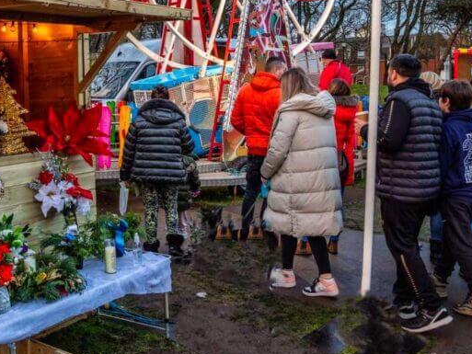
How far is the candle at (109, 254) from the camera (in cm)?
434.8
